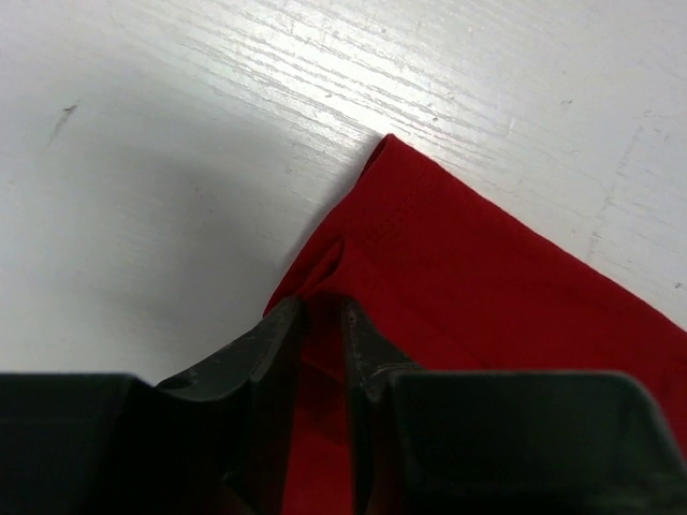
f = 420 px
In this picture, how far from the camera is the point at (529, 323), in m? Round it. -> 0.18 m
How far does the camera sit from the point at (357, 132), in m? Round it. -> 0.15 m
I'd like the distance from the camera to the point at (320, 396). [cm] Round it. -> 17 cm
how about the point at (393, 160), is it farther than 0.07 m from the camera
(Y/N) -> Y
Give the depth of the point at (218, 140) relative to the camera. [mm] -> 145 mm
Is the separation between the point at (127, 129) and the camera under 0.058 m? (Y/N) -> N
